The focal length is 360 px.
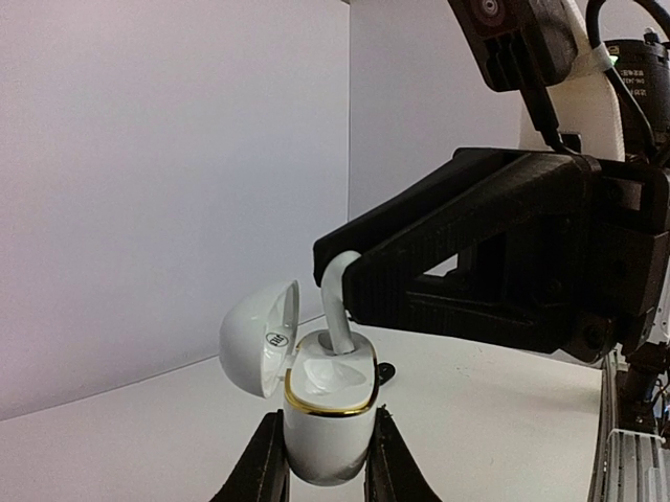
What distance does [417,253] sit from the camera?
0.089 m

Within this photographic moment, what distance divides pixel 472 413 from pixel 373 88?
835 mm

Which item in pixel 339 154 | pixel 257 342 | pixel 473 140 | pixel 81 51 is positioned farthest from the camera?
pixel 339 154

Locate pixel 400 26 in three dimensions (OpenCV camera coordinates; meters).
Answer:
(0.207, -0.596, 0.833)

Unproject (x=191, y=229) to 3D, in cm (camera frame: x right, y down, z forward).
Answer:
(-25.9, -3.0, 65.9)

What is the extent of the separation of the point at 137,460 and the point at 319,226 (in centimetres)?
70.8

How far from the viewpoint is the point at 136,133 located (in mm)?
544

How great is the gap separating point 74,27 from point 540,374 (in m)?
1.067

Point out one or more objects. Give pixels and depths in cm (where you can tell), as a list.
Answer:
- charging case (329, 448): 6.9 cm
- thin shiny gold band (331, 412)
- white earbud (333, 302): 9.5 cm

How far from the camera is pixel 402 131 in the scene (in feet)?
2.915

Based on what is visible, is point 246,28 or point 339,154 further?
point 339,154

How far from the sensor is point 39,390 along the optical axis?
1.445 ft

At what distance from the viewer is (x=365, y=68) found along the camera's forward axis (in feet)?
3.050

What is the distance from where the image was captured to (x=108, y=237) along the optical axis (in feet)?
1.747

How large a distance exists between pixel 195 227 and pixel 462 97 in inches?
26.55

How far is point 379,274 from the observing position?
89mm

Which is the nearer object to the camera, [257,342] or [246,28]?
[257,342]

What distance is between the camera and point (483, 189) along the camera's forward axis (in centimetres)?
9.4
